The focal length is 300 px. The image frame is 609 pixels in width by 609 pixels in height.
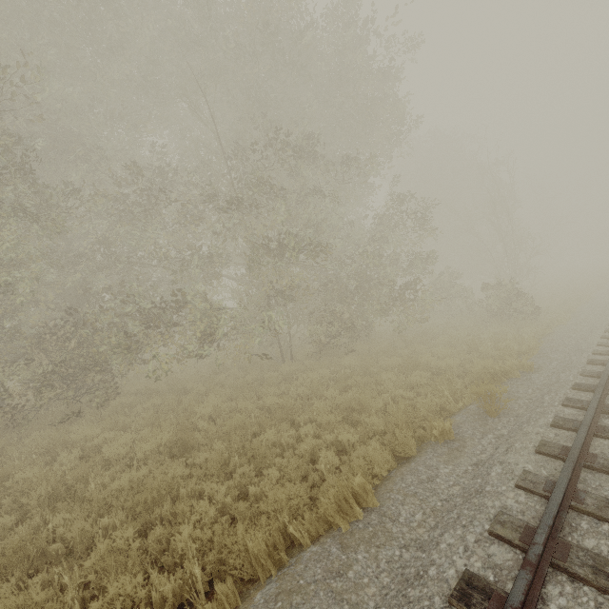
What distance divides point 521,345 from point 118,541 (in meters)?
12.8

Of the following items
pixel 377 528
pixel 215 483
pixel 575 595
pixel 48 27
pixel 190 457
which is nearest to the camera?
pixel 575 595

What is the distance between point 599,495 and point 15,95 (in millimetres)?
12900

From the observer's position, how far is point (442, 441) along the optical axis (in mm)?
5570

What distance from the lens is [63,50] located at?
10.4 metres

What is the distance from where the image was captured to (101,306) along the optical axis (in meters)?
9.70

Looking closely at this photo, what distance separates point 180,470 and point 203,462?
59 cm

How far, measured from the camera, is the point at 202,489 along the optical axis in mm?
5473

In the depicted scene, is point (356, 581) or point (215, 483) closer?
point (356, 581)

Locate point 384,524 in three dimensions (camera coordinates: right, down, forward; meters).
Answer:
(1.03, 2.83, 3.92)

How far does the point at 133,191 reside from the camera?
389 inches

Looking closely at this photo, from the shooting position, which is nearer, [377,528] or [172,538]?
[377,528]

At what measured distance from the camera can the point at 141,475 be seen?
5762mm

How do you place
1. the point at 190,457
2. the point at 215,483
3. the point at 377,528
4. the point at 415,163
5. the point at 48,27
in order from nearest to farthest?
1. the point at 377,528
2. the point at 215,483
3. the point at 190,457
4. the point at 48,27
5. the point at 415,163

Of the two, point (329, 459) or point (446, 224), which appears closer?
point (329, 459)

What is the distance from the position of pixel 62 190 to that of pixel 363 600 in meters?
11.5

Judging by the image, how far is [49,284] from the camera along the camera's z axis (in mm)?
11609

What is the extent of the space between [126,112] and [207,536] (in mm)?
14839

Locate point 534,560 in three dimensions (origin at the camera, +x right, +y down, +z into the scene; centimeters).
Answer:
(215, 240, 285)

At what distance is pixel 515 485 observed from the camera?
407cm

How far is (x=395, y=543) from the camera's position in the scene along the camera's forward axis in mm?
3635

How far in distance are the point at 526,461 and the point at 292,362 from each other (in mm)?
9527
